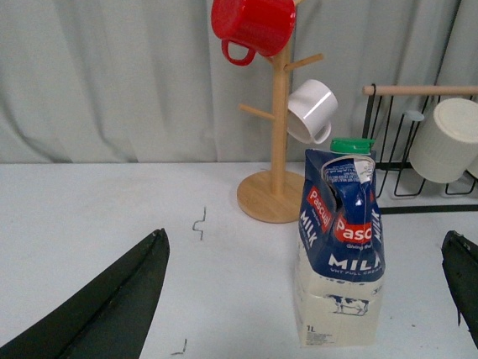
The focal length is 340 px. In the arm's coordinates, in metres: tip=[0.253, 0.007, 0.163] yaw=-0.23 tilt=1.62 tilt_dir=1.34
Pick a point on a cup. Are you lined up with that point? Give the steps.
Cup: at (253, 16)
Going straight down, the gripper lands: below the picture
Gap right in the picture ≈ -0.025 m
Gap up in the picture ≈ 0.287 m
Picture right, in the arm's axes = (cos(yaw), sin(yaw)) = (cos(-0.23), sin(-0.23)) = (0.974, -0.228)
Picture up, in the arm's axes = (-sin(yaw), cos(yaw)) = (0.228, 0.974)
Move = gap right * picture right + gap up * picture up = -0.025 * (0.974, -0.228) + 0.287 * (0.228, 0.974) = (0.041, 0.285) m
Goal = tip + move = (0.253, 0.007) + (0.041, 0.285) = (0.294, 0.292) m
Distance to move = sqrt(0.041^2 + 0.285^2) = 0.288 m
Lined up (within 0.02 m)? 0.288 >= 0.02, so no
